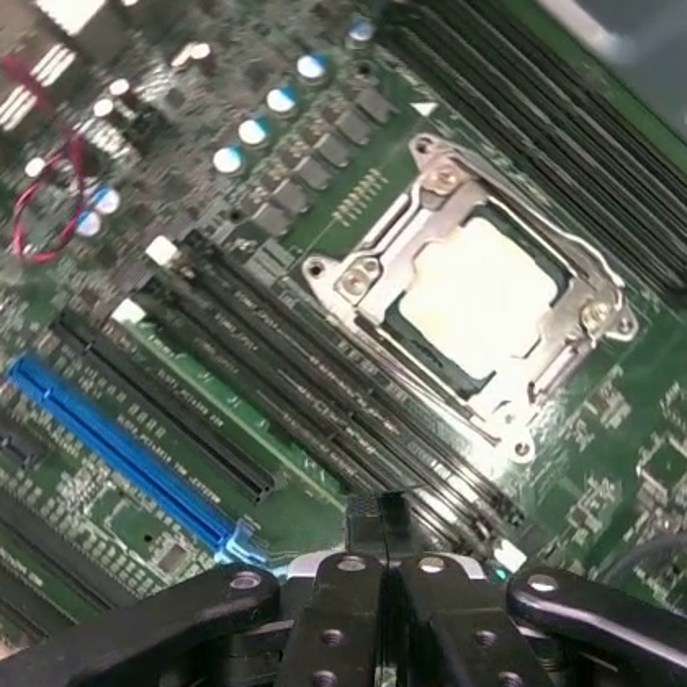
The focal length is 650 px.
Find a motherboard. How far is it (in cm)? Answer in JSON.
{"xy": [390, 249], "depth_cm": 21.6}
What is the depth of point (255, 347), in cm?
21.9
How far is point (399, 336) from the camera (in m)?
0.22
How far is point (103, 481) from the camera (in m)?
0.22
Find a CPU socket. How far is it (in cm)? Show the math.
Location: (466, 291)
Endpoints: (381, 218), (568, 374)
Size in the image = √((568 − 381)² + (374 − 218)²) = 244 px
Real size ≈ 8.3 cm
Distance from the camera = focal length × real size ÷ size in the image = 650 × 8.3 ÷ 244 = 22.1 cm
